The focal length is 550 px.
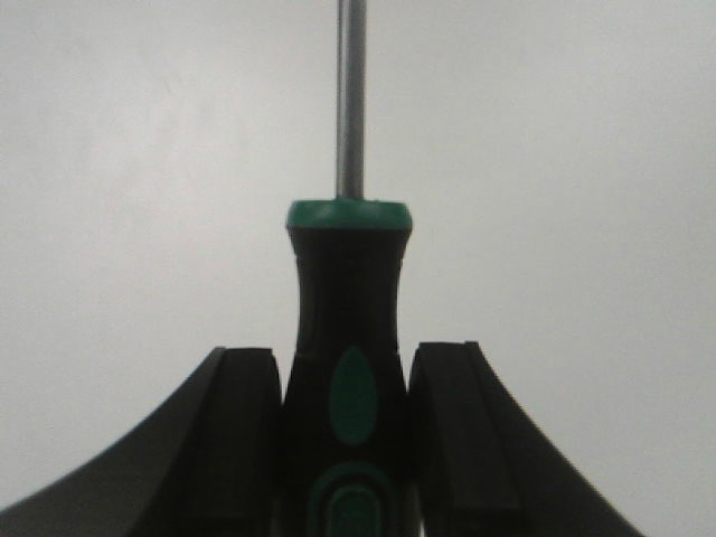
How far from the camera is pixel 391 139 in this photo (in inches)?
12.83

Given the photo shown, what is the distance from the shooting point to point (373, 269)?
9.8 cm

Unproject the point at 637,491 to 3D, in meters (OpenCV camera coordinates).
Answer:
(0.143, 0.122, 0.274)

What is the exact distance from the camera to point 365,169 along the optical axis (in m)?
0.323

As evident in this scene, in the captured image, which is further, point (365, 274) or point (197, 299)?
point (197, 299)

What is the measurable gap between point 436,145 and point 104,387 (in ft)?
0.758

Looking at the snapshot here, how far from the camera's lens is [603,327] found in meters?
0.298

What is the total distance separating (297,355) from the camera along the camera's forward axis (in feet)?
0.335

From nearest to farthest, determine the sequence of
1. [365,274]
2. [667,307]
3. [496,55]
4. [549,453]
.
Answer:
[549,453], [365,274], [667,307], [496,55]

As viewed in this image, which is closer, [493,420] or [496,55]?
[493,420]

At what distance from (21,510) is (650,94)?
35.5cm

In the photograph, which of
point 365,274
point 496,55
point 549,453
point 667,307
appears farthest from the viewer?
point 496,55

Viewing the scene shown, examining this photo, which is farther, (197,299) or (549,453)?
(197,299)

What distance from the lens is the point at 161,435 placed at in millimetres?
77

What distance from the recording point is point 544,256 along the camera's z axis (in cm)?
30.7

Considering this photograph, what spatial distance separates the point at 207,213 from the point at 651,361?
0.255 metres

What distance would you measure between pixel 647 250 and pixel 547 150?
76mm

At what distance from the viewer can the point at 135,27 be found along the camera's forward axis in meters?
0.347

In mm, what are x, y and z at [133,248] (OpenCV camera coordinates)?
(-123, 3, 319)

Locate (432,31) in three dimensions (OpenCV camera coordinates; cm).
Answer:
(5.2, -12.9, 33.7)

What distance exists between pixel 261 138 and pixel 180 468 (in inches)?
10.87

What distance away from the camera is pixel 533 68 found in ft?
1.077

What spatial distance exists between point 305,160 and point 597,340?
19.0 centimetres
